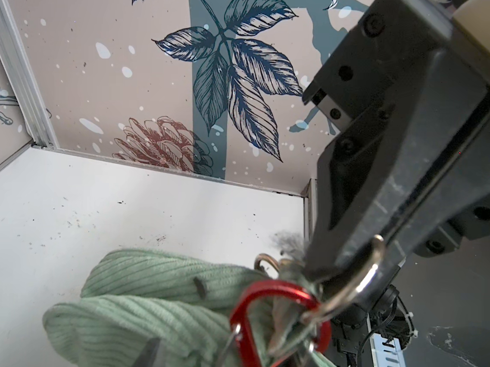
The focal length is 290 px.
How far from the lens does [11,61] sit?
25.44 inches

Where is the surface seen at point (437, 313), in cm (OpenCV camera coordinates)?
(32.0, 20.3, 50.4)

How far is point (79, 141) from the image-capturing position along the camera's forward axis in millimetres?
782

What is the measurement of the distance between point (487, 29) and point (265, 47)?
0.503 metres

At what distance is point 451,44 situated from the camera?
0.101m

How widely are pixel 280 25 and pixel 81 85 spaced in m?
0.478

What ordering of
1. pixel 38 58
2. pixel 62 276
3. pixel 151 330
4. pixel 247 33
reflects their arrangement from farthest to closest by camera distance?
1. pixel 38 58
2. pixel 247 33
3. pixel 62 276
4. pixel 151 330

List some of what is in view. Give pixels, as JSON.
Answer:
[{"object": "hard red metal clip", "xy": [274, 288]}]

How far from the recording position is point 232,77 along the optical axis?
24.18 inches

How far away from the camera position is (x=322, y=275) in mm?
83

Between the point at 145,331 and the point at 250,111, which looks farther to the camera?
the point at 250,111

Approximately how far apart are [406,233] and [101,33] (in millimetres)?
691

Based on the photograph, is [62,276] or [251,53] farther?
[251,53]

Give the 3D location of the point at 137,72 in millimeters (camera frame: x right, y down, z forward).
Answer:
(-240, -231, 637)

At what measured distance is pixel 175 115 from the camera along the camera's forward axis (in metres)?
0.688

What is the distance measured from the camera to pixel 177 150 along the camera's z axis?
75.0 centimetres

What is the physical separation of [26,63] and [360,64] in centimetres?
80.9

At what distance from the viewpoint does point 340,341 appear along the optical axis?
43.5cm
